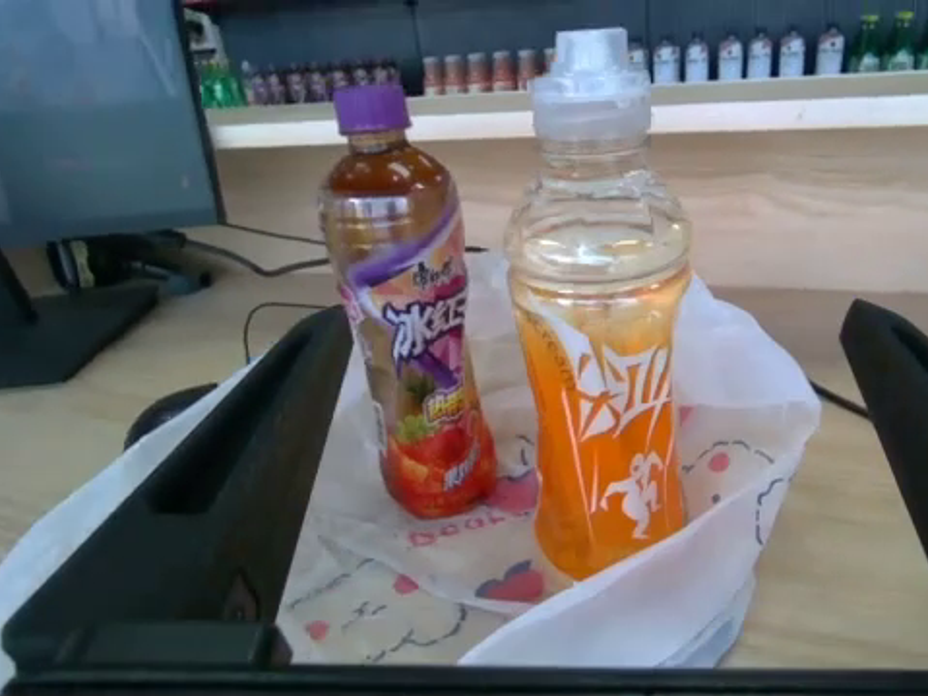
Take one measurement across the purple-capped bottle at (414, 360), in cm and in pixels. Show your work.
True span ≈ 21.3 cm
Edge pixels: (368, 86), (440, 516)
Apparent span = √((440 - 368)² + (516 - 86)²) = 436 px
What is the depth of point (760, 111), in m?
0.412
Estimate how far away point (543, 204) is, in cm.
21.4
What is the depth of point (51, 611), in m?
0.063
